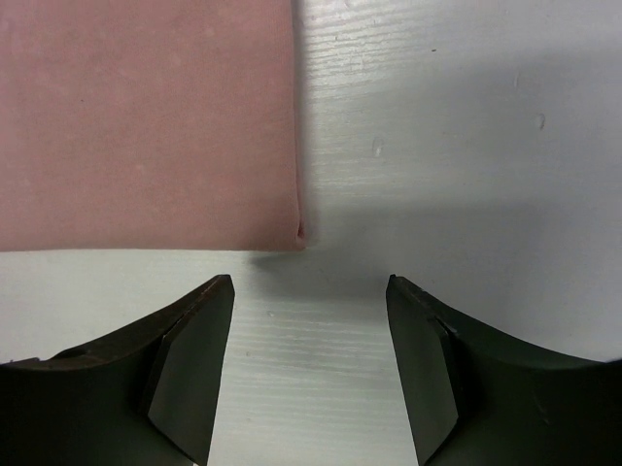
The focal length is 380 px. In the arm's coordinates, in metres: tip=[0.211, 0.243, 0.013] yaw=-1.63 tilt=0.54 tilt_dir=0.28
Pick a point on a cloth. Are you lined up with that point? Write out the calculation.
Cloth: at (148, 136)
Going straight down, the gripper lands at: (313, 272)
Gap right in the picture ≈ -0.065 m
Gap up in the picture ≈ 0.055 m
Picture right, in the arm's axes = (cos(yaw), sin(yaw)) = (cos(-1.63), sin(-1.63)) = (-0.059, -0.998)
Picture up, in the arm's axes = (-sin(yaw), cos(yaw)) = (0.998, -0.059)
Move = gap right × picture right + gap up × picture up = -0.065 × (-0.059, -0.998) + 0.055 × (0.998, -0.059) = (0.059, 0.062) m
Goal = tip + move = (0.211, 0.243) + (0.059, 0.062) = (0.270, 0.305) m
Length of the move = √(0.059² + 0.062²) = 0.086 m
Lined up (within 0.02 m)? 0.086 ≥ 0.02, so no
